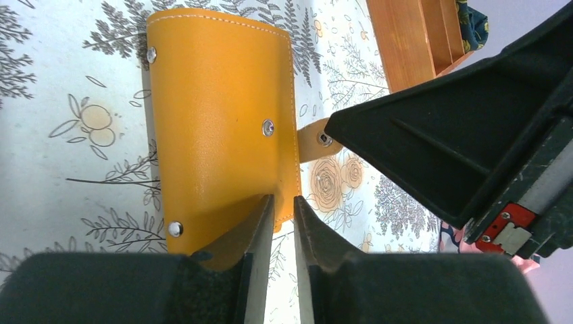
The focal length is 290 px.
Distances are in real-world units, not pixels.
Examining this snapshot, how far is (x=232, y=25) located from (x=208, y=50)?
0.059 ft

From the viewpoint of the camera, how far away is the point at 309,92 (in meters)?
0.21

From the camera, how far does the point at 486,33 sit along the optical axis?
0.43m

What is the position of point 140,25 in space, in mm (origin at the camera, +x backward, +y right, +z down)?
(-126, -65, -61)

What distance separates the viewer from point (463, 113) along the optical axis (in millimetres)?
114

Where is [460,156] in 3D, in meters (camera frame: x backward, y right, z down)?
(-0.111, 0.067, -0.003)

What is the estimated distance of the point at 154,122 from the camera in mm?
127

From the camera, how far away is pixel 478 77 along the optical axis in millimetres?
110

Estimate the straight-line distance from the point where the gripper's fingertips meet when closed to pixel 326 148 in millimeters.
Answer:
38

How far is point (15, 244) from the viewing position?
0.09 m

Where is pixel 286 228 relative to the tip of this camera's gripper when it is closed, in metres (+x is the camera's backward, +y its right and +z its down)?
(-0.034, 0.001, 0.021)

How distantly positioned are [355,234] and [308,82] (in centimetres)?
12.9

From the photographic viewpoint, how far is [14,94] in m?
0.09

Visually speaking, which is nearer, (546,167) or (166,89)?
(546,167)

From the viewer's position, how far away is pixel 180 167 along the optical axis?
0.12 m

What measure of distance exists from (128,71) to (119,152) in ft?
0.11

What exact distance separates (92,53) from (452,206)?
153mm

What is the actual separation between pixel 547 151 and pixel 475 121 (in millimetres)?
28

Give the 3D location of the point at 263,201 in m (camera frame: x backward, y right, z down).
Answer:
(-0.134, -0.011, 0.017)

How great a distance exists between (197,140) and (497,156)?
0.11m

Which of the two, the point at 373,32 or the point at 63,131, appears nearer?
the point at 63,131

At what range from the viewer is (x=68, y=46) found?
106 mm

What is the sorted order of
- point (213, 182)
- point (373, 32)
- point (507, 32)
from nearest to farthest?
point (213, 182)
point (373, 32)
point (507, 32)

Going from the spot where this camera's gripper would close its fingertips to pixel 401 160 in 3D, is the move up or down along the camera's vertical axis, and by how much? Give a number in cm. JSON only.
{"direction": "up", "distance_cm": 2.1}

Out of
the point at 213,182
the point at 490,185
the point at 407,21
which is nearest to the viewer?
the point at 490,185

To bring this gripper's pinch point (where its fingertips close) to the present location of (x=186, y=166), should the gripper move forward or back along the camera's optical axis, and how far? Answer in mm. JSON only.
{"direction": "back", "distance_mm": 32}

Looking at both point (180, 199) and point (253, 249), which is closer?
point (253, 249)
